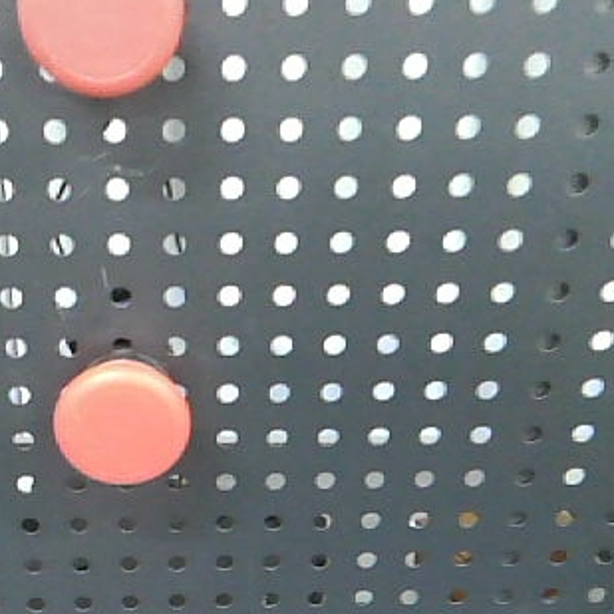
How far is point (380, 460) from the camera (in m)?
0.306
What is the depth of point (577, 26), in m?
0.253
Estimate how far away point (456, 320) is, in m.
0.286
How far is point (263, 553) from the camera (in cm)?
32.2
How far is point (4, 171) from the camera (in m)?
0.265
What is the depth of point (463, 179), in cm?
27.0
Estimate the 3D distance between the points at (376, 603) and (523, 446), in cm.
7.2
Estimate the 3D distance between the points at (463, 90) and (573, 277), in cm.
6.5
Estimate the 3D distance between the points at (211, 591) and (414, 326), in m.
0.111
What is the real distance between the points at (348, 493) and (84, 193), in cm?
12.5
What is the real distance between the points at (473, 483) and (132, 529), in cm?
11.1
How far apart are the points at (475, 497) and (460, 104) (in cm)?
12.4
